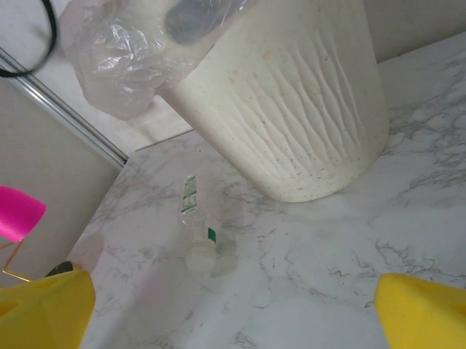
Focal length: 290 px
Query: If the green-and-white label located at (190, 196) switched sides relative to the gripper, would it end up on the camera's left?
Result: no
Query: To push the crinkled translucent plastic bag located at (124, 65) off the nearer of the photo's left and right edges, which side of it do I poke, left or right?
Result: right
